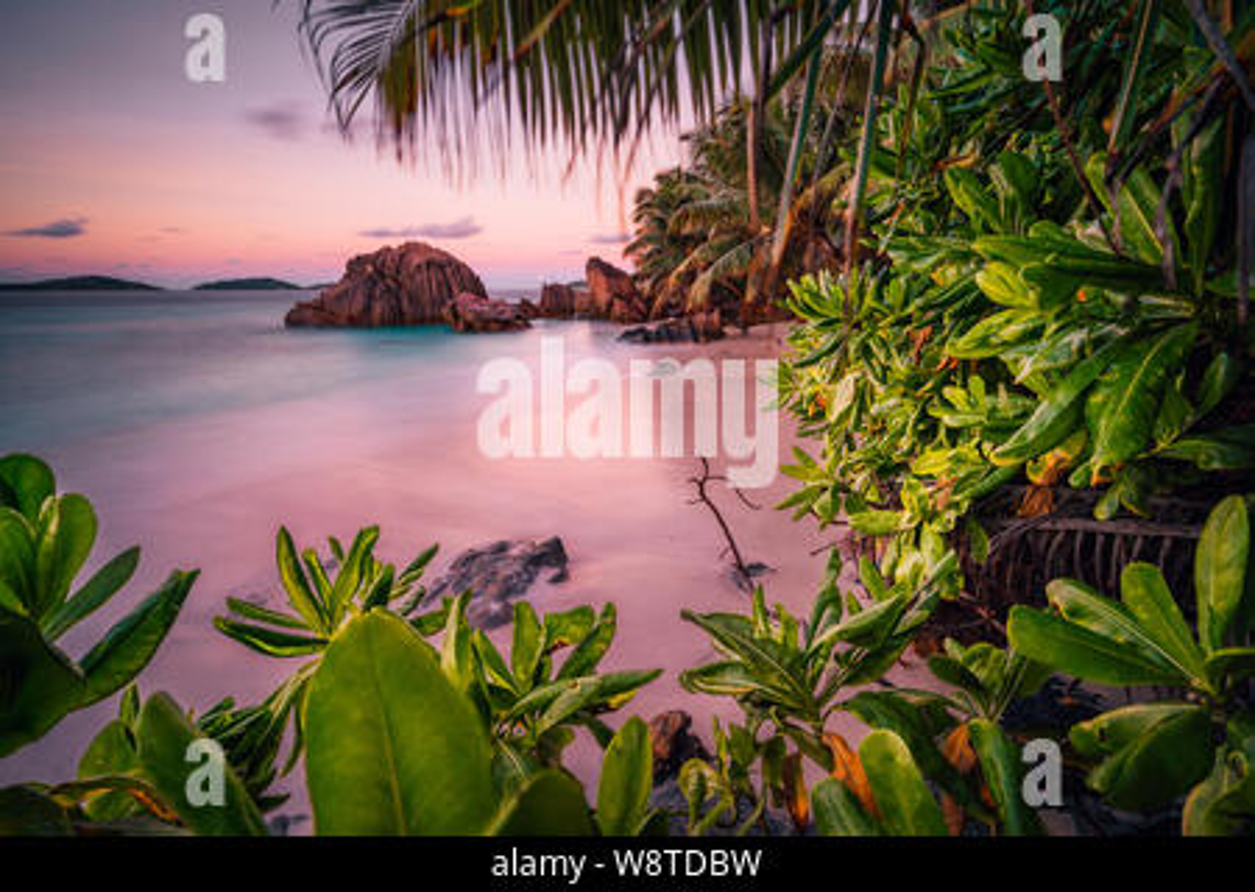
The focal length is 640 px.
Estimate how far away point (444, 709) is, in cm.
164.4
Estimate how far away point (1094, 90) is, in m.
2.43
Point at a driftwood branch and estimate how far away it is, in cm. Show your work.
Pixel: (718, 517)
Endpoints: (701, 458), (751, 586)
Size in pixels = sqrt((751 - 701)^2 + (586 - 458)^2) = 137 px
Actual size ≈ 80.8 cm
Distance from the camera = focal length * actual size / size in pixels = 640 * 80.8 / 137 = 377.5 cm
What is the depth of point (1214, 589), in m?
1.99
